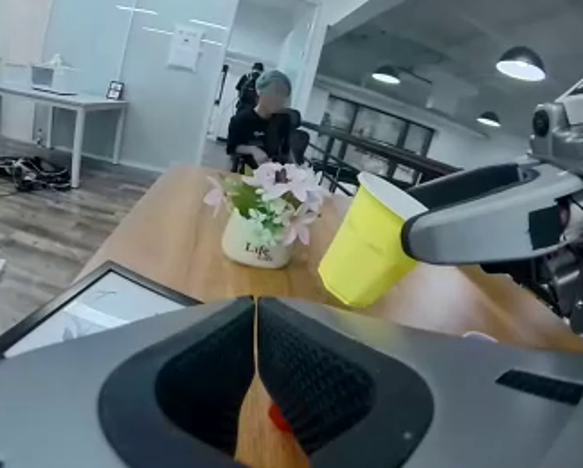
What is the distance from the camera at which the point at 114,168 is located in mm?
2580

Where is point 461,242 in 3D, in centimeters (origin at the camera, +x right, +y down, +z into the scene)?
(8.3, 0.7, 12.8)

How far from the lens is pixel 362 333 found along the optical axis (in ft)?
0.276

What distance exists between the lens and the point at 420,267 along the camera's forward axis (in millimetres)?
659

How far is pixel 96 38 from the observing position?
203.1cm

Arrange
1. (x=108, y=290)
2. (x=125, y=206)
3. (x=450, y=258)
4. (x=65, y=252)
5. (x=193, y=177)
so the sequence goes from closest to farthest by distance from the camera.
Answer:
(x=450, y=258), (x=108, y=290), (x=193, y=177), (x=65, y=252), (x=125, y=206)

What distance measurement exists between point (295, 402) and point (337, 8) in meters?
3.584

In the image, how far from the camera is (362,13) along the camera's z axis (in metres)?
2.060

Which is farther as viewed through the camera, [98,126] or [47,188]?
[98,126]

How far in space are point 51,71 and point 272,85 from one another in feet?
7.203

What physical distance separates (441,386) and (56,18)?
13.145 ft

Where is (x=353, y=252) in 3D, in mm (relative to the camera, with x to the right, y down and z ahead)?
(40, 13, 178)

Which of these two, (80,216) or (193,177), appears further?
(80,216)

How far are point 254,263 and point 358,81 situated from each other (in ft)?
17.631

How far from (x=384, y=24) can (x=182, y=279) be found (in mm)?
5091

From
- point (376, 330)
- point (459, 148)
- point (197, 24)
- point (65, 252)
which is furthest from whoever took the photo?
point (459, 148)

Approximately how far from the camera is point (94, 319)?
0.837 feet

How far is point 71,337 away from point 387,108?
5884 millimetres

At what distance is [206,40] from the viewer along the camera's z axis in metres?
2.395

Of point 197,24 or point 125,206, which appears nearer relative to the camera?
point 125,206

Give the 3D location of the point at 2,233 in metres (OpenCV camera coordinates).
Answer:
(-1.720, 0.107, 1.129)

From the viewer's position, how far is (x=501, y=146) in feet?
14.866

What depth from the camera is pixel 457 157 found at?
195.33 inches
